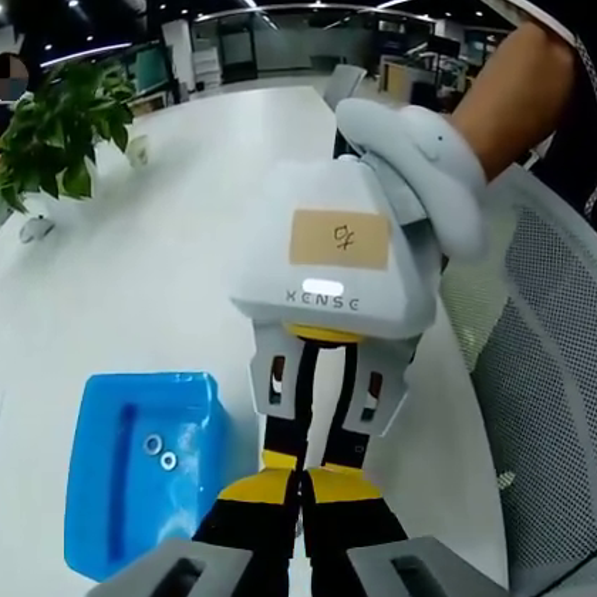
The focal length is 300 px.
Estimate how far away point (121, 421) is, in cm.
23.5
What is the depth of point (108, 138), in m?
0.383
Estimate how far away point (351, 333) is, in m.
0.085
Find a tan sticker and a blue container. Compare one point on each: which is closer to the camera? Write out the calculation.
Tan sticker: pixel (327, 239), depth ≈ 7.3 cm
Blue container: pixel (128, 503), depth ≈ 19.4 cm
Comparison: 7.3 < 19.4
Closer to the camera: tan sticker
